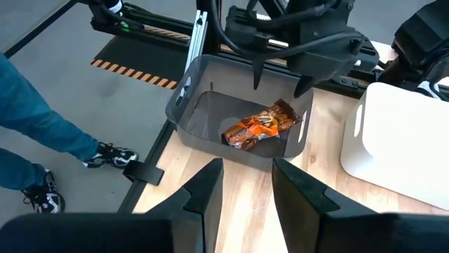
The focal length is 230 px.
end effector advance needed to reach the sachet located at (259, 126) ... 22.7 cm
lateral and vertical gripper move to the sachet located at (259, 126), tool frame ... 4.0 cm to the right / 6.4 cm down
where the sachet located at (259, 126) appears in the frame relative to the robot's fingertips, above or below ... above
